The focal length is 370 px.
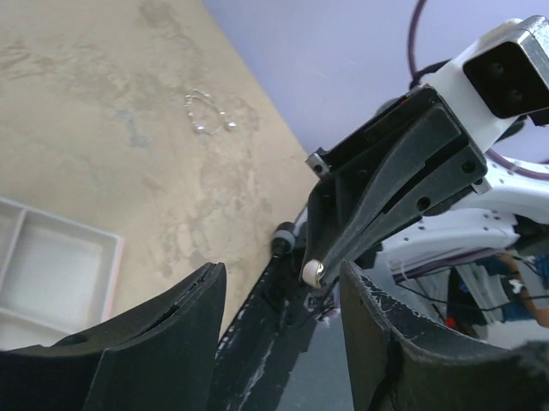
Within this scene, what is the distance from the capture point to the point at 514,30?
176mm

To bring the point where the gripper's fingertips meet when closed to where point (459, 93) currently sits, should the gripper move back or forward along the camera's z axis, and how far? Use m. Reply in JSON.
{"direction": "forward", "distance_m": 0.057}

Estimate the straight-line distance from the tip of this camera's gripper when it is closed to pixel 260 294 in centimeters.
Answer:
38.5

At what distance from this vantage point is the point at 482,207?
391 mm

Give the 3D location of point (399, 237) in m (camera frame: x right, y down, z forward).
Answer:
(0.170, 0.044, 0.489)

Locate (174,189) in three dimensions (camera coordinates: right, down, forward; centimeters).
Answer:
(-12.8, -2.0, 48.7)

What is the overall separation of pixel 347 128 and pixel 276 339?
0.45 metres

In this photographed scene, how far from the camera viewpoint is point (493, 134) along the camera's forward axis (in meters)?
0.21

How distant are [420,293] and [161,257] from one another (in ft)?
2.42

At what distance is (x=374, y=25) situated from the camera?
2.101 feet

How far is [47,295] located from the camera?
329 mm

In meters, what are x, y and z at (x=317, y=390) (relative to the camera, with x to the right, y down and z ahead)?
(0.063, 0.269, 0.526)

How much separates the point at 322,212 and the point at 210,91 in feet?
1.50

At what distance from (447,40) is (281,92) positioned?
1.065 feet

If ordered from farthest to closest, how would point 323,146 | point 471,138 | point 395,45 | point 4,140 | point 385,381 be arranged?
1. point 323,146
2. point 395,45
3. point 4,140
4. point 471,138
5. point 385,381

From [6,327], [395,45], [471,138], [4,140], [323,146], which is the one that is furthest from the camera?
[323,146]

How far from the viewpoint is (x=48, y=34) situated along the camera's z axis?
0.44 meters

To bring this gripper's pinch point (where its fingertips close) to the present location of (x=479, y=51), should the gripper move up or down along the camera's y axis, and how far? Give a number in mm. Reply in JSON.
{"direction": "up", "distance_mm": 108}

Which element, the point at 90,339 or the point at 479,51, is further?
the point at 479,51

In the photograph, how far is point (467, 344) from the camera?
6.6 centimetres

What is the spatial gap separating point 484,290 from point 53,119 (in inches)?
53.57

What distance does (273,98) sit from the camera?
777 millimetres

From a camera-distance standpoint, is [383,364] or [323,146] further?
[323,146]

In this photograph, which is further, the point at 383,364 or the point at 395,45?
the point at 395,45

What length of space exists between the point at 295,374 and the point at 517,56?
465mm

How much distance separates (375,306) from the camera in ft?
0.30

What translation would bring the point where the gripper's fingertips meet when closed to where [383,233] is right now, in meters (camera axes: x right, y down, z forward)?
(0.057, -0.011, 0.052)
